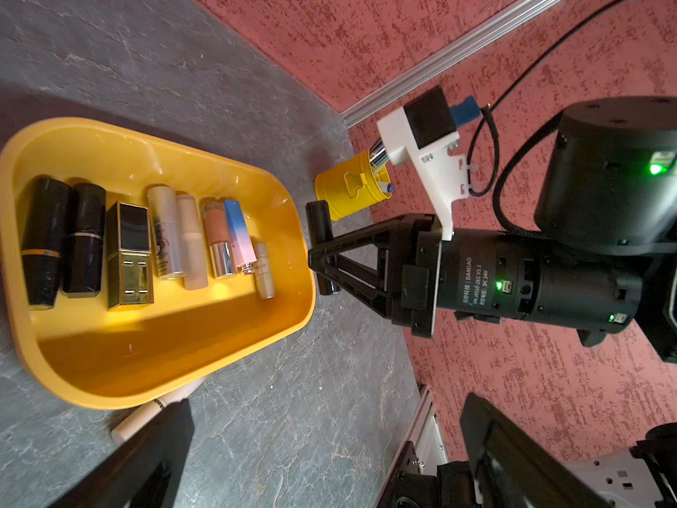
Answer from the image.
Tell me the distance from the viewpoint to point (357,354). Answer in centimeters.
51 centimeters.
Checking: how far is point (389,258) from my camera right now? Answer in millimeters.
196 millimeters.
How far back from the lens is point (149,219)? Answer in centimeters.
24 centimeters.
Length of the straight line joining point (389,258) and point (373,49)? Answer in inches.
24 inches.
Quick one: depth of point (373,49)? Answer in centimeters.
63 centimeters.
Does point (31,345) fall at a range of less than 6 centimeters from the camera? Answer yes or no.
No.
